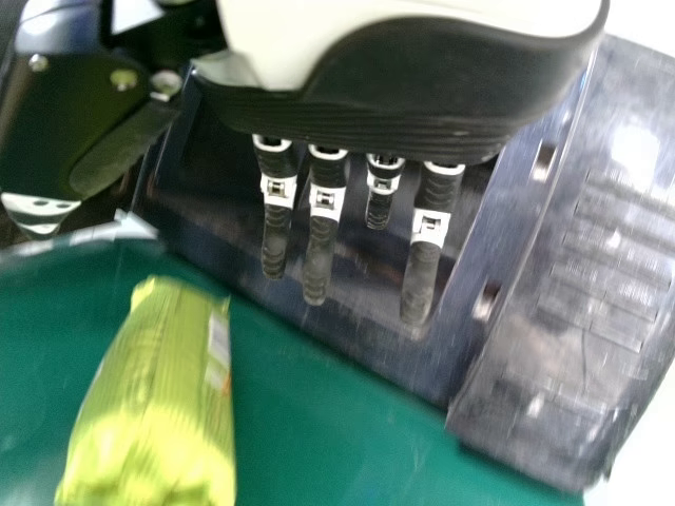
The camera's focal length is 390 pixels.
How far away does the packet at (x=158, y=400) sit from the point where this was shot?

It's about 0.110 meters away.

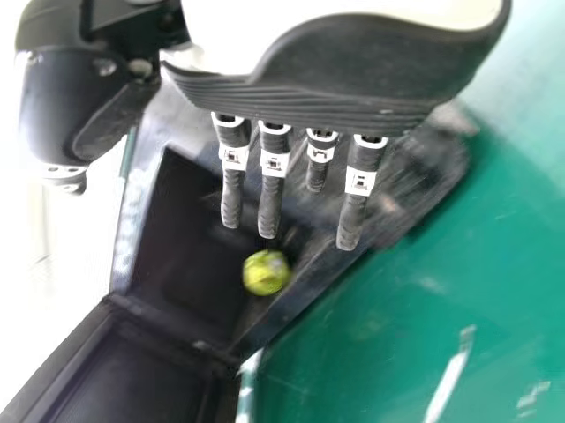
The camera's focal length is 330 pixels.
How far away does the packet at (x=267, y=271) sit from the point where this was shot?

It's about 0.406 meters away.

